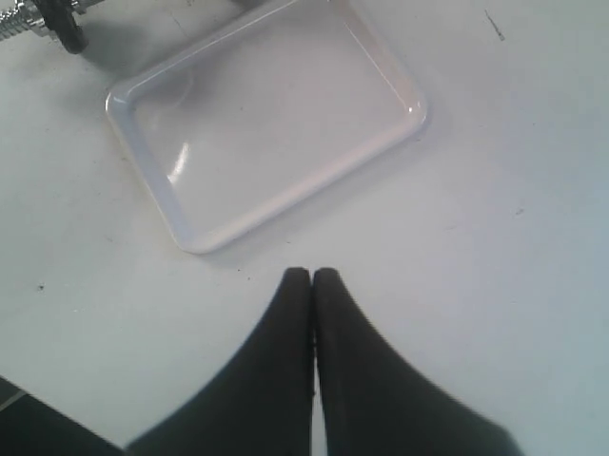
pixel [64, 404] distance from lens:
403 mm
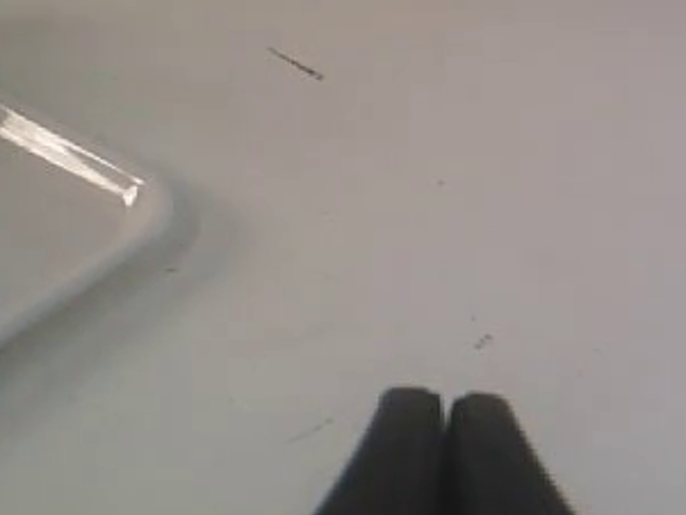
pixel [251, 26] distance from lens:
557 mm
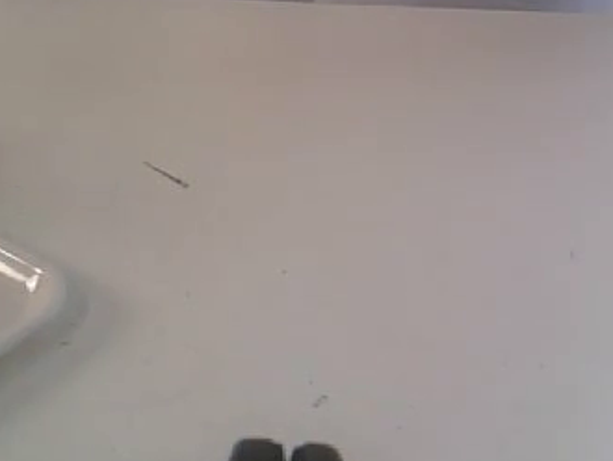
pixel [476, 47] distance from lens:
684 mm
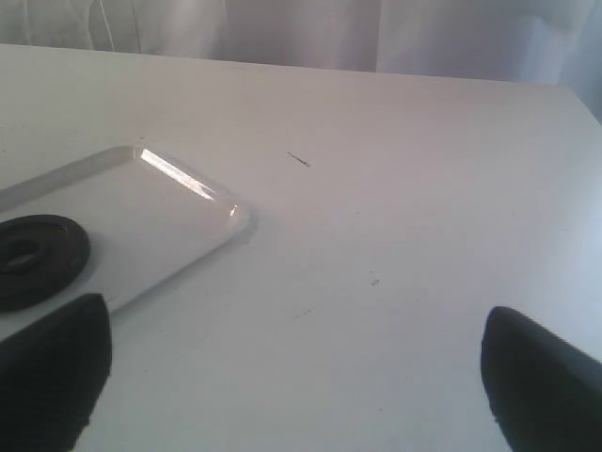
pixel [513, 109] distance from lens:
622 mm
